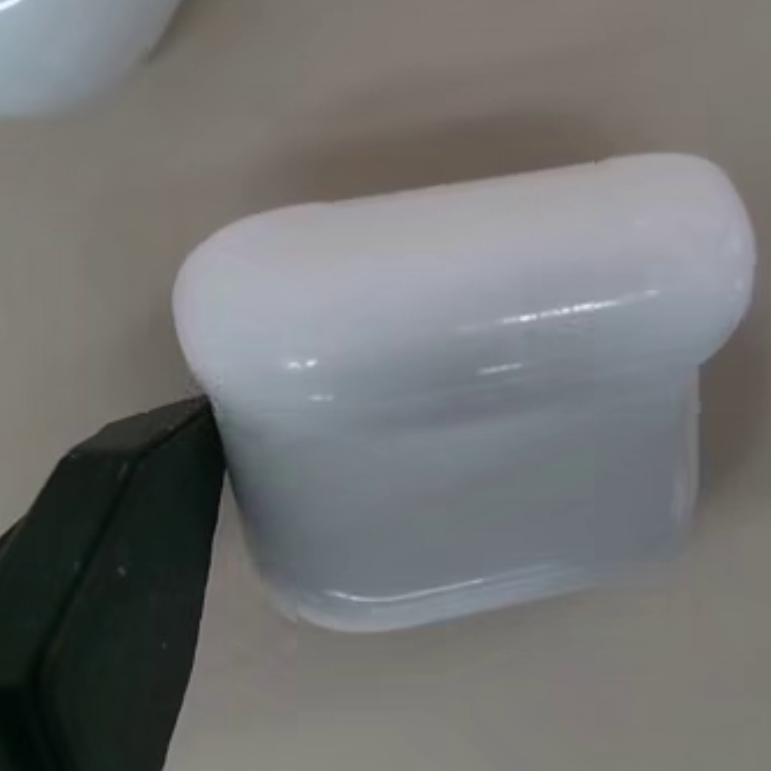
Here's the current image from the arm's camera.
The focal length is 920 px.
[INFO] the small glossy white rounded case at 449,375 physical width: 4.5 cm
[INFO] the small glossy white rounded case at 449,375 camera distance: 8.2 cm
